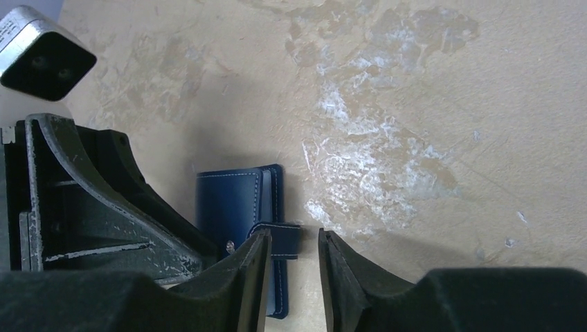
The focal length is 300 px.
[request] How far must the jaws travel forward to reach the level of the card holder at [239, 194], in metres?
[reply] Around 0.045 metres to go.
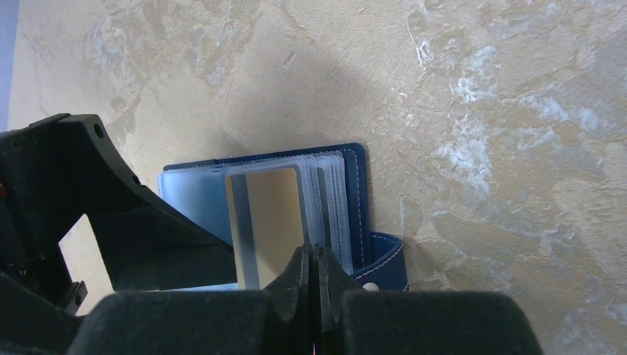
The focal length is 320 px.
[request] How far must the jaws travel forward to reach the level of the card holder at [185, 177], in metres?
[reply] Around 0.066 metres to go.
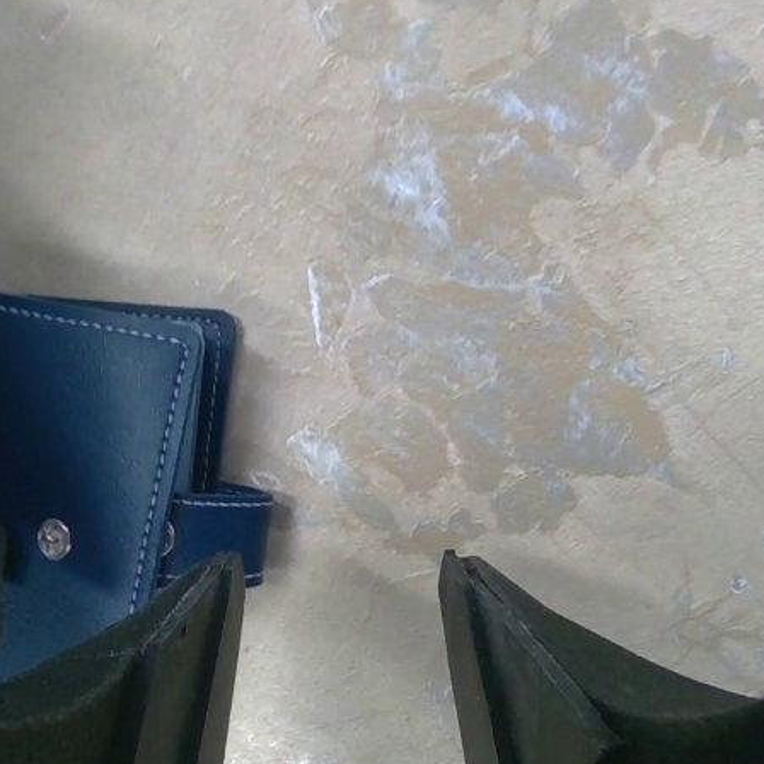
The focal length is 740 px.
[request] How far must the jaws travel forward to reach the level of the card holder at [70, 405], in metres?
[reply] Around 0.030 metres to go.
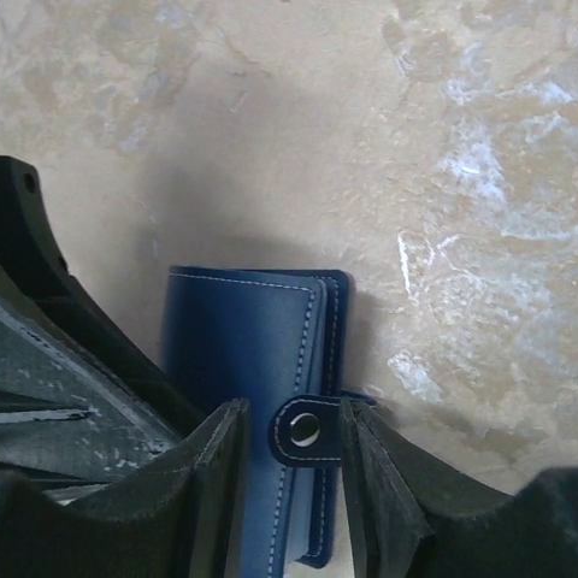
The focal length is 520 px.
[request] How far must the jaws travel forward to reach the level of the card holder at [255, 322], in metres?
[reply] Around 0.032 metres to go.
